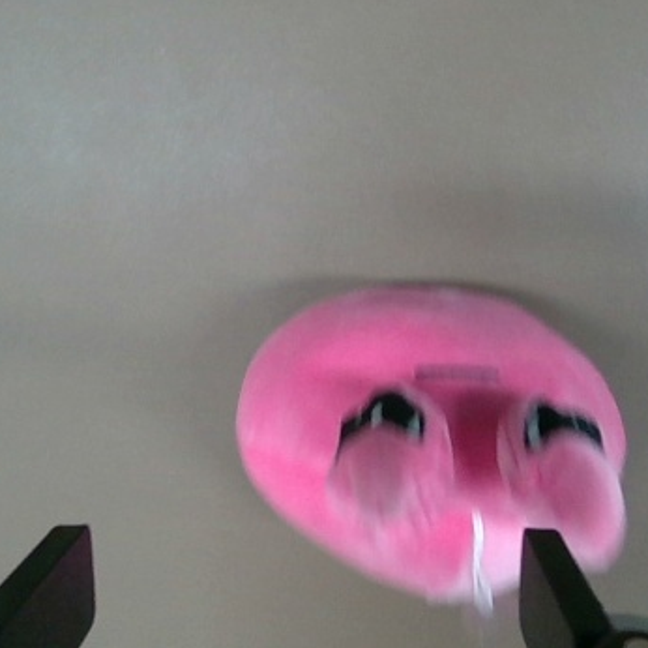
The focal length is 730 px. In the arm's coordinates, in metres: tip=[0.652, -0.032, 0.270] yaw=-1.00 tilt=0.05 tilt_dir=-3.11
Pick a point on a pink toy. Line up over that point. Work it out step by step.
Pink toy: at (418, 424)
Where the gripper would land: (337, 398)
Gap right in the picture ≈ 0.032 m
Gap up in the picture ≈ -0.002 m
Picture right, in the arm's axes = (cos(yaw), sin(yaw)) = (cos(-1.00), sin(-1.00)) = (0.540, -0.841)
Picture up, in the arm's axes = (-sin(yaw), cos(yaw)) = (0.841, 0.540)
Move = gap right × picture right + gap up × picture up = 0.032 × (0.540, -0.841) + (-0.002) × (0.841, 0.540) = (0.016, -0.028) m
Target = tip + move = (0.652, -0.032) + (0.016, -0.028) = (0.668, -0.060) m
Distance to move = √(0.016² + (-0.028)²) = 0.032 m
Lined up before the move (within 0.02 m)? 0.032 ≥ 0.02, so no
